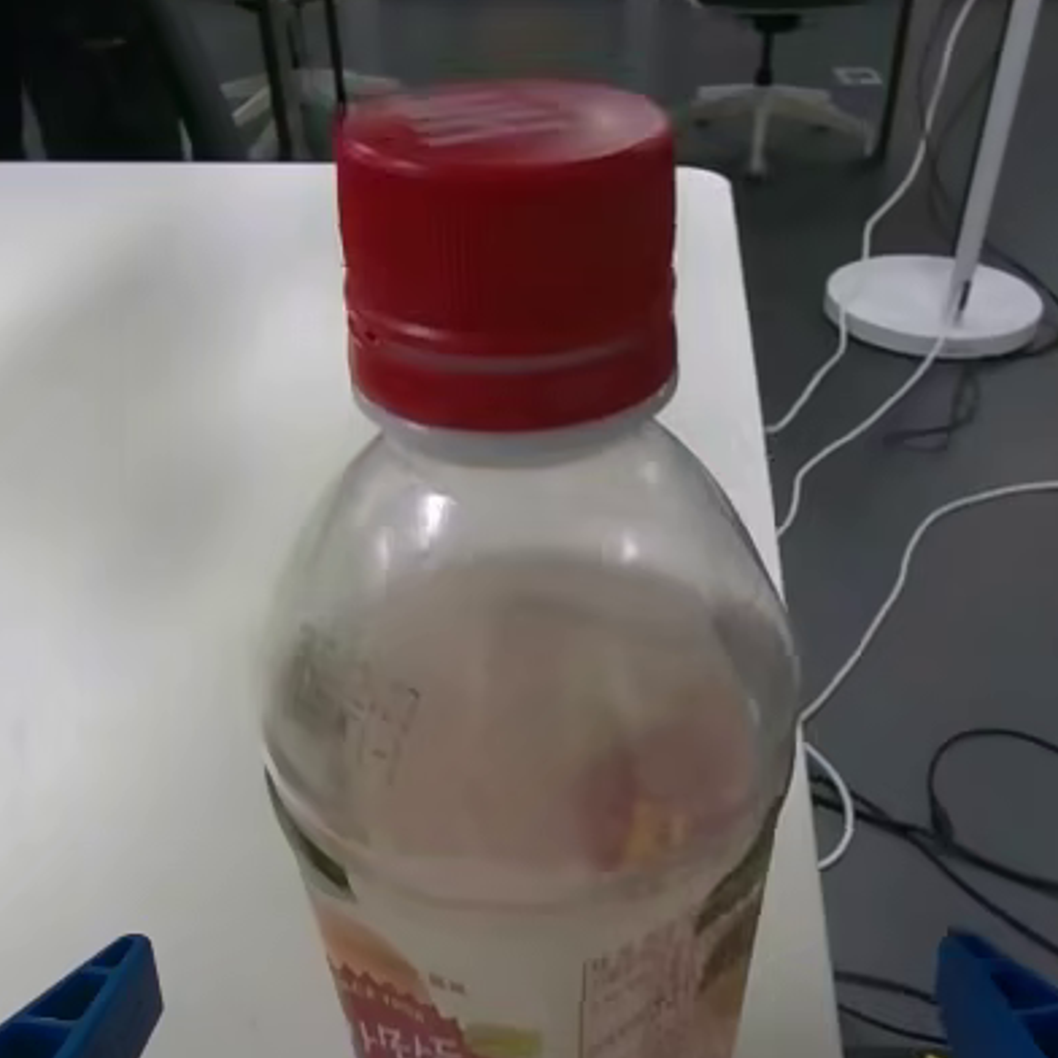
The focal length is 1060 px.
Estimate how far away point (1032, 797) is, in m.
1.260
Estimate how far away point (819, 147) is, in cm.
322.0
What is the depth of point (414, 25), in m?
4.542
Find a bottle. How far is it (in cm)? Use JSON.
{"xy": [530, 730], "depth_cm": 10.8}
